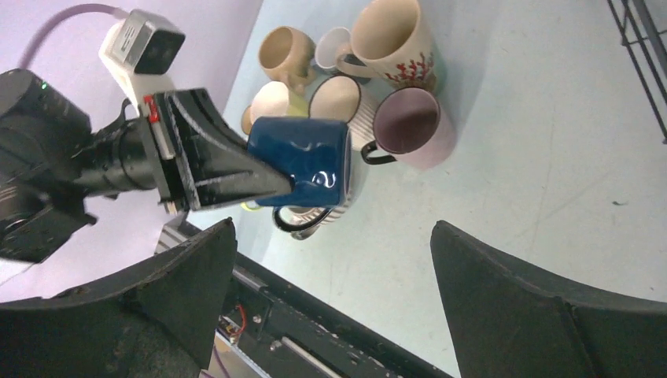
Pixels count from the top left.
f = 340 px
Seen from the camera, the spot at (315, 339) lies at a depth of 0.525 m.
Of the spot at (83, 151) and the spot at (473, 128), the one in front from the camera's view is the spot at (83, 151).
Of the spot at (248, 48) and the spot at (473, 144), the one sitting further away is the spot at (248, 48).
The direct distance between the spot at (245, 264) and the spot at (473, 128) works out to 0.463 m.
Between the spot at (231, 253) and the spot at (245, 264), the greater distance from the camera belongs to the spot at (245, 264).
